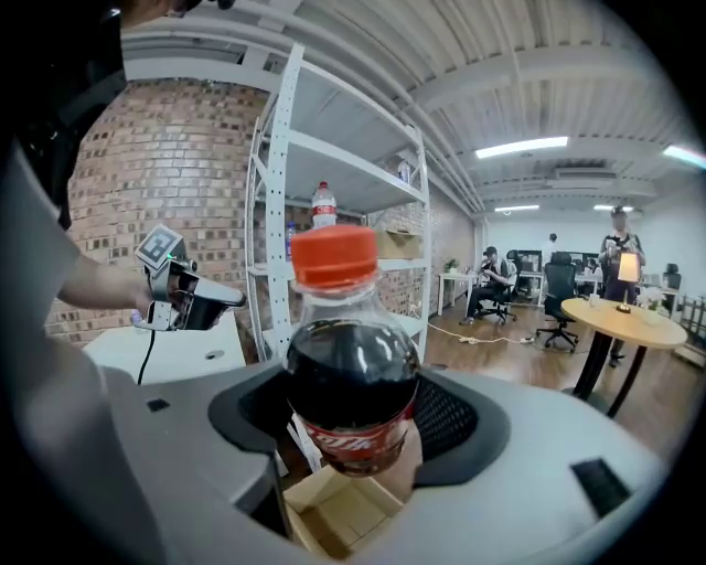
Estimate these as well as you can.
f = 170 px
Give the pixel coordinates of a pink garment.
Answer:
Pink garment not visible
